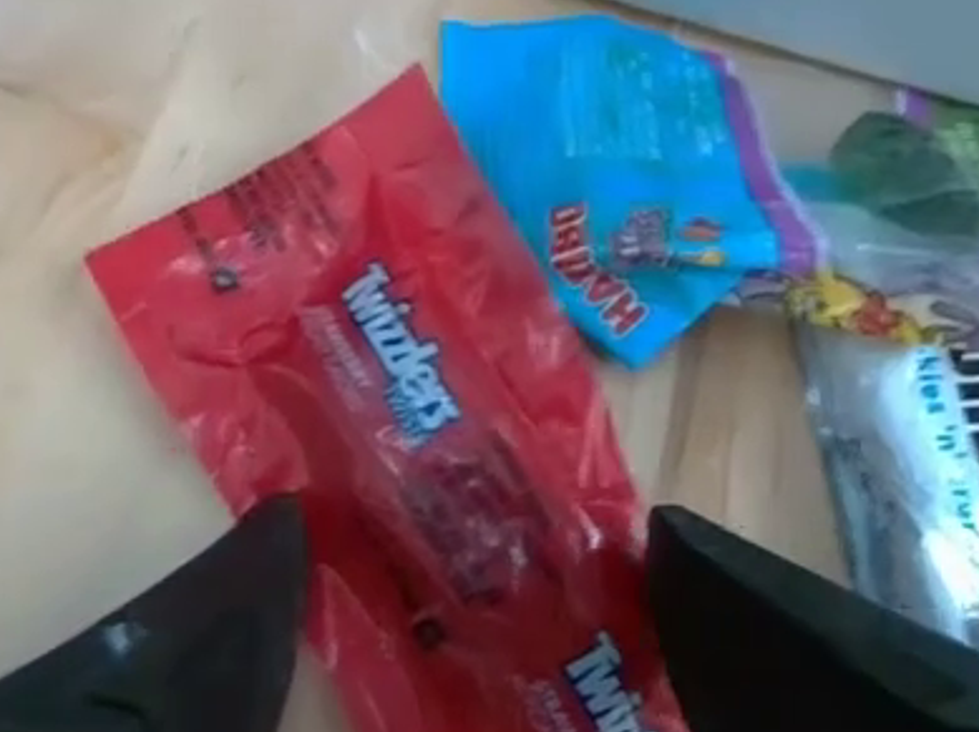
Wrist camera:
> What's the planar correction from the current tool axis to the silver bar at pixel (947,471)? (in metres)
0.057 metres right / 0.012 metres up.
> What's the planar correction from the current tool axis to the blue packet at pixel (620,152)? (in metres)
0.018 metres right / 0.049 metres up.
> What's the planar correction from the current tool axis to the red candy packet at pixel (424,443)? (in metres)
0.009 metres left / 0.018 metres up.
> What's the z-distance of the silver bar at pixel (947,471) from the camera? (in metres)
Around 0.103 metres.
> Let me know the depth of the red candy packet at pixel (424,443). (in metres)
Around 0.097 metres.
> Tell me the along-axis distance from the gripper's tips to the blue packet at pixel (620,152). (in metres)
Around 0.021 metres.
